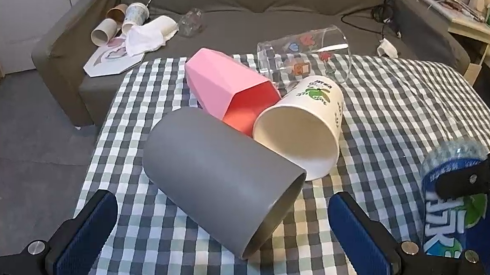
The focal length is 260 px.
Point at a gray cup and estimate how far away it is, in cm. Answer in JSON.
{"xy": [228, 181], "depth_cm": 14.3}
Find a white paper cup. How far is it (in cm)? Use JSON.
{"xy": [106, 31], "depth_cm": 82.1}
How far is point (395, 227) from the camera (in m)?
0.171
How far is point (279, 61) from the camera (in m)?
0.266
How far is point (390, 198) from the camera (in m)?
0.192
